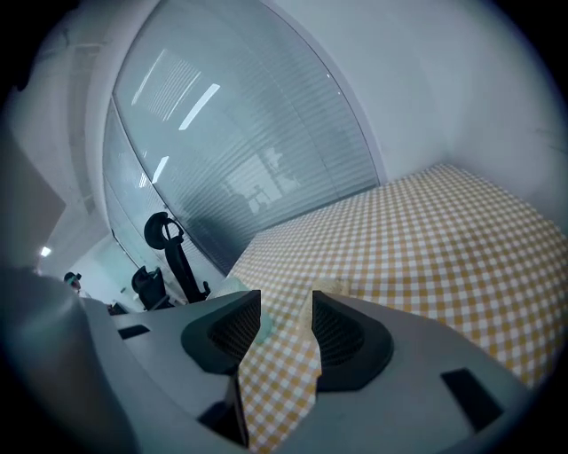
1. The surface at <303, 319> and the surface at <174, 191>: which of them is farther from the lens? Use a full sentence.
Given the surface at <303, 319> and the surface at <174, 191>, the farther one from the lens is the surface at <174, 191>.
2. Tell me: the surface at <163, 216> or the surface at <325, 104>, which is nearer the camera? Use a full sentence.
Comparing the surface at <163, 216> with the surface at <325, 104>, the nearer to the camera is the surface at <325, 104>.
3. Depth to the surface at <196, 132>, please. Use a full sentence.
The distance between the lens and the surface at <196, 132> is 44.2 cm.
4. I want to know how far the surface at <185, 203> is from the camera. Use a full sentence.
The distance from the camera to the surface at <185, 203> comes out to 67.7 cm.
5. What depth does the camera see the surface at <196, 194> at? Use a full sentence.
The surface at <196, 194> appears at a camera distance of 62.3 cm.
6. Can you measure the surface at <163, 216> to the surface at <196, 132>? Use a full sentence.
As the crow flies, the surface at <163, 216> to the surface at <196, 132> is 43.7 cm.
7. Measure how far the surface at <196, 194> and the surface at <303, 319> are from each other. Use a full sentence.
The distance separating the surface at <196, 194> and the surface at <303, 319> is roughly 73.1 cm.
